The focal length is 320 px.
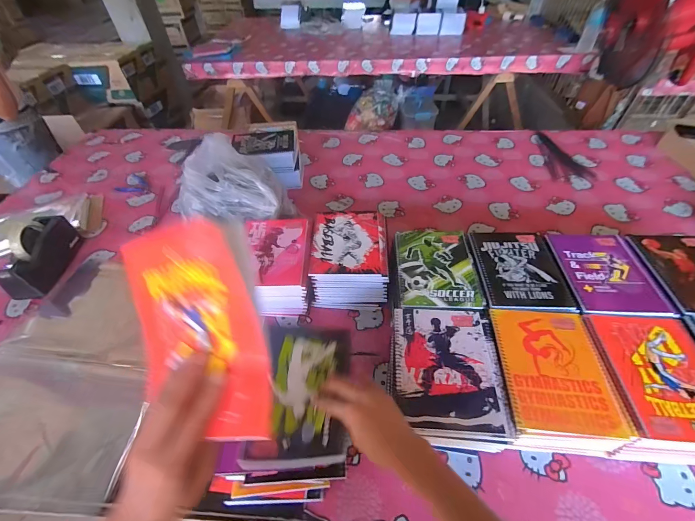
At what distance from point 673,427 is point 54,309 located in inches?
49.26

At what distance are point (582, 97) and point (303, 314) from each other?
2139mm

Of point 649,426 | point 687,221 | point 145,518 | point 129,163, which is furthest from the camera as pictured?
point 129,163

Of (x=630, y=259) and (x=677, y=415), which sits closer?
(x=677, y=415)

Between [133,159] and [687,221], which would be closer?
[687,221]

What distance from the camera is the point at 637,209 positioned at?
930 millimetres

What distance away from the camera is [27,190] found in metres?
1.155

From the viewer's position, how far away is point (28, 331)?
0.733 metres

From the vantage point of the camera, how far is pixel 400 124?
2440mm

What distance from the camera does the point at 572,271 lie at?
2.109 feet

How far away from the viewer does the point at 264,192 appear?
743 mm

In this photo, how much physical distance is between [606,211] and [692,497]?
0.714 metres

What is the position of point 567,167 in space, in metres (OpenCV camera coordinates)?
(0.745, -0.317, 1.082)

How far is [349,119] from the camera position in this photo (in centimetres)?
242.4

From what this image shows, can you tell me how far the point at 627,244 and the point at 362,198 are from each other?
0.669 metres

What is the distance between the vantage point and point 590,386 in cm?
48.6

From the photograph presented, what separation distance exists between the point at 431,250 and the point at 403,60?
184.2cm

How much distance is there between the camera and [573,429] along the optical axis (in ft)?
1.488

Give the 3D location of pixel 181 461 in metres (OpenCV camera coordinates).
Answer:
(-0.145, 0.175, 0.279)

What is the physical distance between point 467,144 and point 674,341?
2.958 feet

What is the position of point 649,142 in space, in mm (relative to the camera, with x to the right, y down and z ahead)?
(1116, -435, 1177)

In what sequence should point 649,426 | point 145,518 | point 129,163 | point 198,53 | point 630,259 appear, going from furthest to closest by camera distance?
point 198,53
point 129,163
point 630,259
point 649,426
point 145,518

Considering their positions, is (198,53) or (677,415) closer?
(677,415)
